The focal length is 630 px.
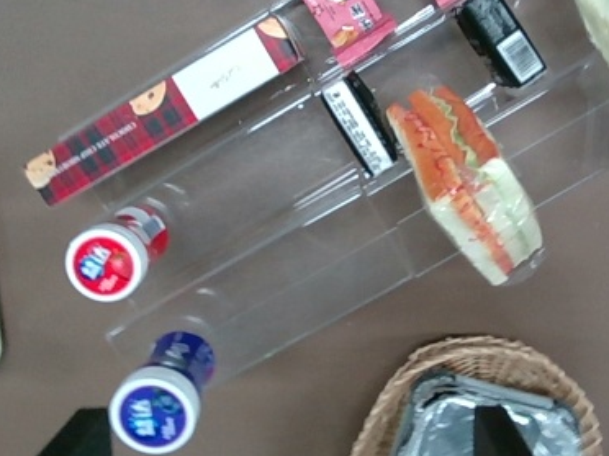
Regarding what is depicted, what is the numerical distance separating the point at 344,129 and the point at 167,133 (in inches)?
5.59

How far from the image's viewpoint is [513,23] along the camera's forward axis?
428 millimetres

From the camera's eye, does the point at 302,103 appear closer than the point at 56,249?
Yes

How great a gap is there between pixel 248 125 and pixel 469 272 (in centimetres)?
25.9

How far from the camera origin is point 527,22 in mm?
555

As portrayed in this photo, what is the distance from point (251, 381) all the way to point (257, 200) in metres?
0.19

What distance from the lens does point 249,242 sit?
627 mm

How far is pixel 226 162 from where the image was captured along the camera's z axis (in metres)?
0.61

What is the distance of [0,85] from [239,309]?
1.037 feet

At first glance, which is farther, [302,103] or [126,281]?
[302,103]

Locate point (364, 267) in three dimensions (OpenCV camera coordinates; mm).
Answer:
(60, 38, 625)

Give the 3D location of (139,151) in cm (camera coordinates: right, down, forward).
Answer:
(-12.9, -6.1, 50.3)

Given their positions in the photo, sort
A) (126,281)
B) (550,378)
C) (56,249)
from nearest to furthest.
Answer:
(126,281), (550,378), (56,249)

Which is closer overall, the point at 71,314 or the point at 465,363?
the point at 465,363

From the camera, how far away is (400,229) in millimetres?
613

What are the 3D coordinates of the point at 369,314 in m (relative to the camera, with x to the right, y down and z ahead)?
(0.066, 0.087, 0.638)

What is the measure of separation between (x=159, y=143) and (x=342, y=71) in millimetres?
185

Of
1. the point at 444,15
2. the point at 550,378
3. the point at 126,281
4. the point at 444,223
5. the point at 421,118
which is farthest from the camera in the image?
the point at 550,378

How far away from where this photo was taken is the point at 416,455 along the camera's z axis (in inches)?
22.66

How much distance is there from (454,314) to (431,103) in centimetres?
28.5

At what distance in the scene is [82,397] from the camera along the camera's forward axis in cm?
68.5

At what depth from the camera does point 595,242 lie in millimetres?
603

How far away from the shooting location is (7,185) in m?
0.63
